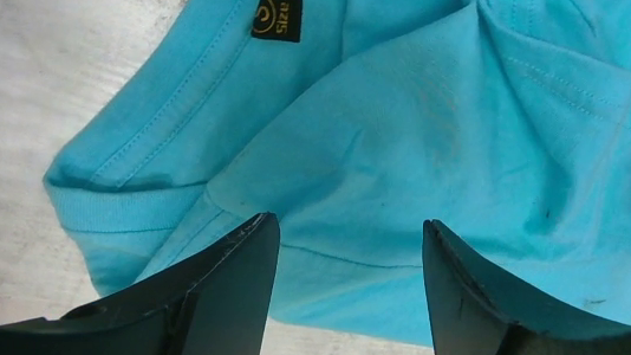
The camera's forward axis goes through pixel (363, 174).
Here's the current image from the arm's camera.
> how far away is the size tag from the gripper's fingertips in x, y and z? use millimeters and camera axes x right, y down, z forward, measuring from the fingertips.
(-24, -69, 6)
